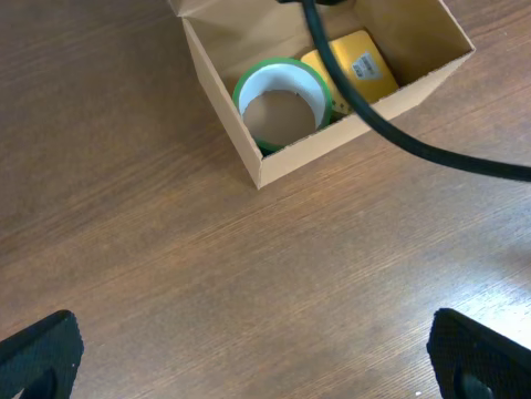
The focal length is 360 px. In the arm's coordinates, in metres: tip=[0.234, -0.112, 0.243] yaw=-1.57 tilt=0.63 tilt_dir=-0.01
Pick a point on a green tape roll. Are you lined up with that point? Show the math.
Green tape roll: pixel (280, 73)
Where the gripper would land if lowered vertically: (256, 282)
Error right in the image ≈ 0.021 m
Error up in the image ≈ 0.198 m
Image right, in the arm's axes = (cos(yaw), sin(yaw)) = (cos(-1.57), sin(-1.57)) = (0.001, -1.000)
Image up, in the arm's axes = (-sin(yaw), cos(yaw)) = (1.000, 0.001)
Move = error right × image right + error up × image up = 0.021 × (0.001, -1.000) + 0.198 × (1.000, 0.001) = (0.198, -0.021) m
Target = tip + move = (0.234, -0.112) + (0.198, -0.021) = (0.432, -0.133) m
Distance to move = √(0.198² + (-0.021)²) = 0.199 m
Lined up (within 0.02 m)? 0.199 ≥ 0.02, so no
